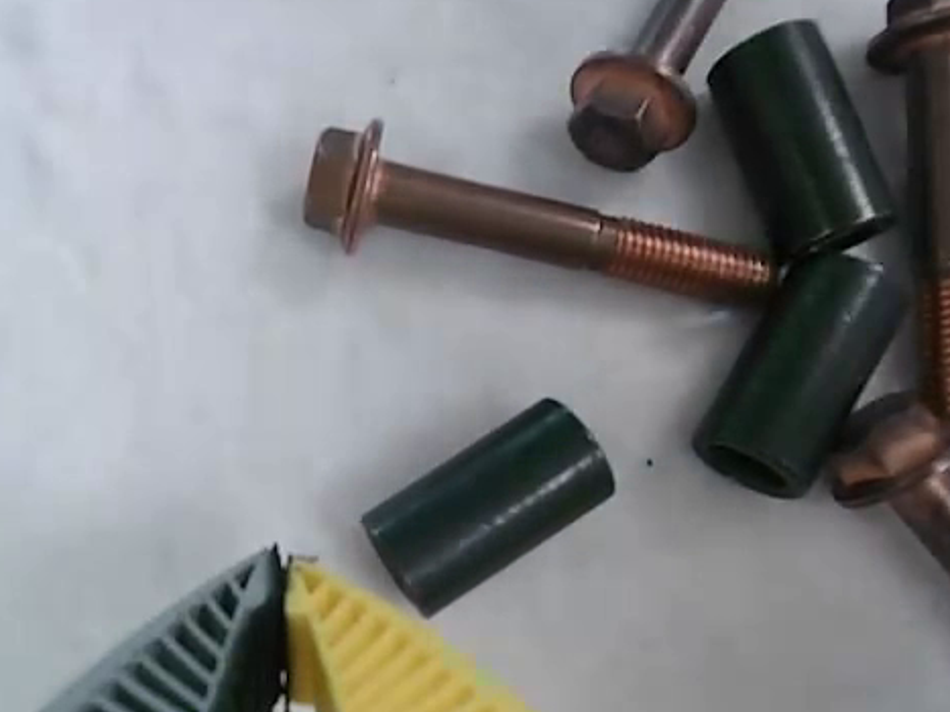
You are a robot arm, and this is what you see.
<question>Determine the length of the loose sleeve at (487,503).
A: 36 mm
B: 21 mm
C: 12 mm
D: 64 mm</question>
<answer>A</answer>
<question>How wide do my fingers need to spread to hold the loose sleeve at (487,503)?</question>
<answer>18 mm</answer>
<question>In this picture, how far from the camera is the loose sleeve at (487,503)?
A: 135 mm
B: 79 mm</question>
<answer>A</answer>
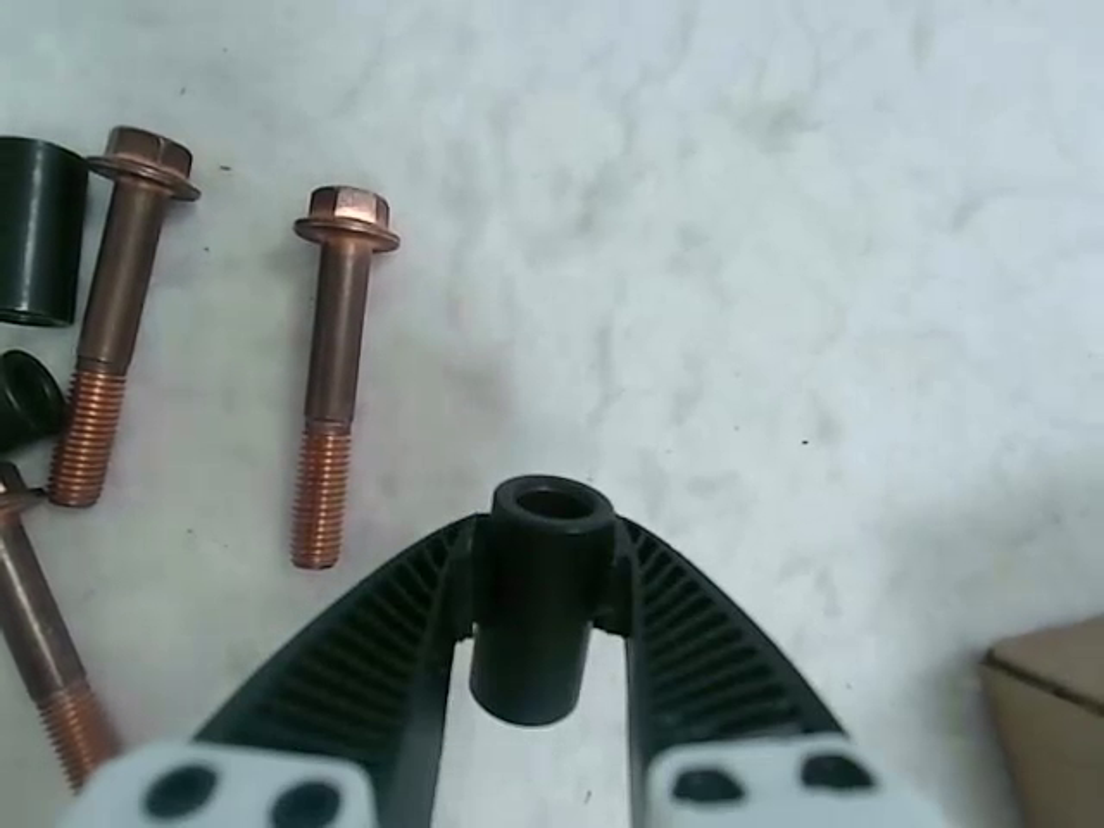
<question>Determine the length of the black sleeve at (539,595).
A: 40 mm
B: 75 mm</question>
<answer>A</answer>
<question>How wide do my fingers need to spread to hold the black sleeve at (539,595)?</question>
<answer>20 mm</answer>
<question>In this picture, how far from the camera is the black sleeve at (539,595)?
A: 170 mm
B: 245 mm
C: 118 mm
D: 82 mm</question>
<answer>C</answer>
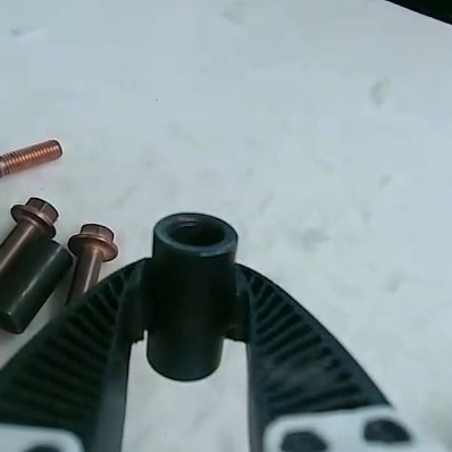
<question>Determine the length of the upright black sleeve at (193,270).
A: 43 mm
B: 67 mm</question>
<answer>A</answer>
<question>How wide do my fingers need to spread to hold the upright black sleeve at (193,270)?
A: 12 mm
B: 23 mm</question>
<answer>B</answer>
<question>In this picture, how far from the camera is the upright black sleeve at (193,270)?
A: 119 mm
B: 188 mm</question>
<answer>A</answer>
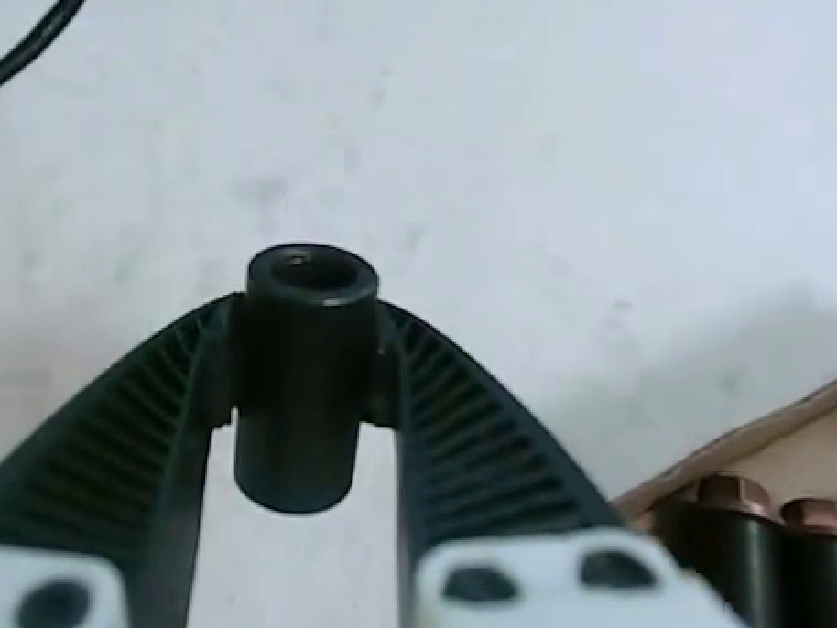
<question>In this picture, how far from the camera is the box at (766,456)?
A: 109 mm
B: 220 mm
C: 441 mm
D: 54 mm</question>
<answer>B</answer>
